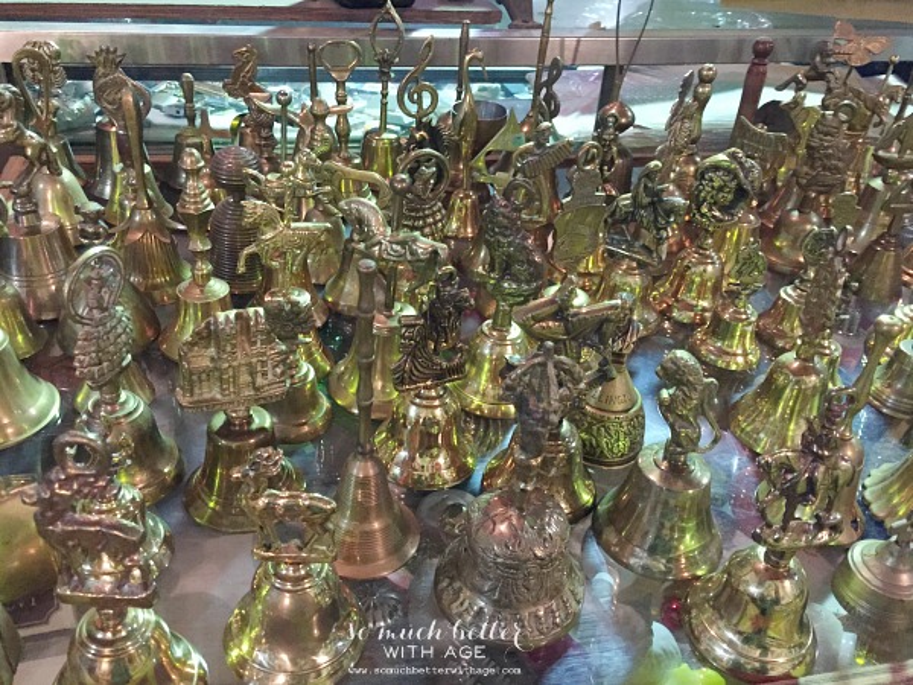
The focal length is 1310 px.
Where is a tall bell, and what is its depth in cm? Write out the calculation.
Location: (364, 474)
Endpoints: (361, 261), (373, 577)
Size in the image = √((373 - 361)² + (577 - 261)²) = 316 px
Physical size ≈ 13.0 cm
Distance = focal length · physical size / size in the image = 1310 · 13.0 / 316 = 53.9 cm
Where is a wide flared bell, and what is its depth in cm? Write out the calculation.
Location: (512, 571)
Endpoints: (510, 487), (513, 646)
Size in the image = √((513 - 510)² + (646 - 487)²) = 159 px
Physical size ≈ 6.2 cm
Distance = focal length · physical size / size in the image = 1310 · 6.2 / 159 = 51.1 cm
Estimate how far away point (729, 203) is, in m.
0.630
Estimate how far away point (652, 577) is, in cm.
54.7
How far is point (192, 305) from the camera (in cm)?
61.4
